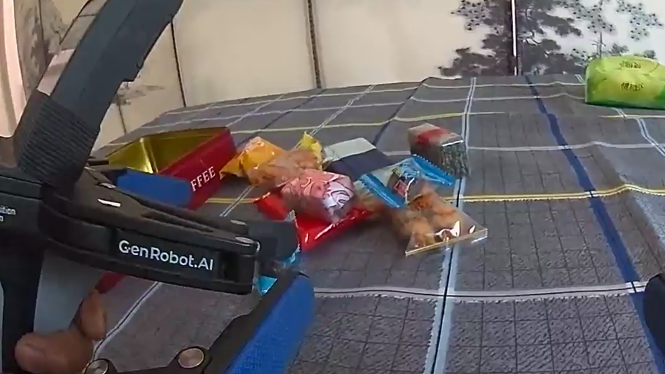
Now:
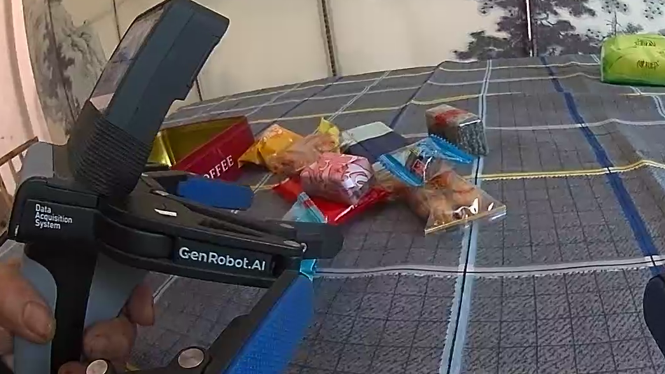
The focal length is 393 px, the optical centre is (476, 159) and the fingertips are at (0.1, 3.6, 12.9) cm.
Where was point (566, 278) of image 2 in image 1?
[547, 304]
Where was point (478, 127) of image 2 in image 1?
[461, 147]
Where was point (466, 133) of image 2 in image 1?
[449, 153]
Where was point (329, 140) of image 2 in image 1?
[311, 156]
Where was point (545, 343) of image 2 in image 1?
[524, 369]
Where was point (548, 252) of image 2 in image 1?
[529, 277]
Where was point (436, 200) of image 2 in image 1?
[417, 222]
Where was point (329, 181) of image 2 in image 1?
[310, 198]
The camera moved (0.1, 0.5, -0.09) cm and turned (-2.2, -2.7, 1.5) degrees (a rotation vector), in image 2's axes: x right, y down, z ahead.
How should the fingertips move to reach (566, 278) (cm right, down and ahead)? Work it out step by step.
Same point in image 1: (547, 304)
Lens distortion: small
With the camera's turn undone = (547, 304) rotated by (2.2, 2.7, -1.5) degrees = (569, 286)
Parallax in y = 286 − 278 = 8 px, too small to triangulate
Depth by eye ≈ 19.8 cm
Right of the camera ≈ 4.8 cm
Down from the camera ≈ 6.3 cm
From the fingertips = (right, down, depth) − fingertips = (4.8, 6.3, 19.8) − (0.1, 3.6, 12.9) = (4.7, 2.7, 6.9) cm
Between the fingers? no
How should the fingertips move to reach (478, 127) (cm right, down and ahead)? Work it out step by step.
Same point in image 1: (461, 147)
Lens distortion: small
With the camera's turn undone = (461, 147) rotated by (2.2, 2.7, -1.5) degrees = (479, 132)
Parallax in y = 132 − 127 = 5 px, too small to triangulate
Depth by eye ≈ 33.9 cm
Right of the camera = (x − centre x) × depth ÷ focal length = (478 − 476) × 33.9 ÷ 393 = 0.2 cm
Down from the camera = (y − centre y) × depth ÷ focal length = (127 − 159) × 33.9 ÷ 393 = -2.8 cm
From the fingertips = (right, down, depth) − fingertips = (0.2, -2.8, 33.9) − (0.1, 3.6, 12.9) = (0.1, -6.4, 21.0) cm
Between the fingers? no
